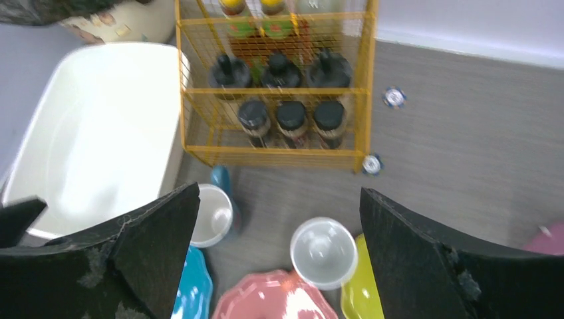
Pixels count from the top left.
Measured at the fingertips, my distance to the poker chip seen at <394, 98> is 44 cm.
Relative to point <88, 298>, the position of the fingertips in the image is higher.
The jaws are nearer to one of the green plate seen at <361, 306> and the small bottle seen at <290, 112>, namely the small bottle.
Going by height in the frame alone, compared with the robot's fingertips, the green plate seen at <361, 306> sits lower.
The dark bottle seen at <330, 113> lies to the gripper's right.
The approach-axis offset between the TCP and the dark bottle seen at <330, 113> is 20 cm.
